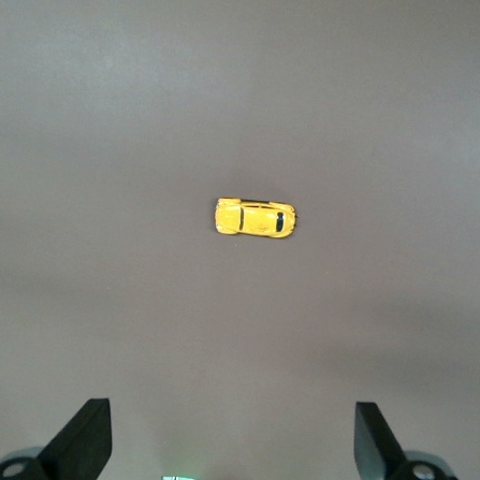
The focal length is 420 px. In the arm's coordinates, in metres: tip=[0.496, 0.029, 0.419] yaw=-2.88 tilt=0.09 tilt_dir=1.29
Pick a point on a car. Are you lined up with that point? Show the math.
Car: at (237, 215)
Spot straight below the gripper: (267, 243)
Gap right in the image ≈ -0.038 m
Gap up in the image ≈ 0.041 m
Image right, in the arm's axes = (cos(yaw), sin(yaw)) = (cos(-2.88), sin(-2.88)) = (-0.966, -0.259)
Image up, in the arm's axes = (-sin(yaw), cos(yaw)) = (0.259, -0.966)
Move = gap right * image right + gap up * image up = -0.038 * (-0.966, -0.259) + 0.041 * (0.259, -0.966) = (0.047, -0.030) m
Target = tip + move = (0.496, 0.029) + (0.047, -0.030) = (0.543, -0.001) m
Distance to move = sqrt(0.047^2 + (-0.030)^2) = 0.056 m
Lined up (within 0.02 m)? 0.056 >= 0.02, so no
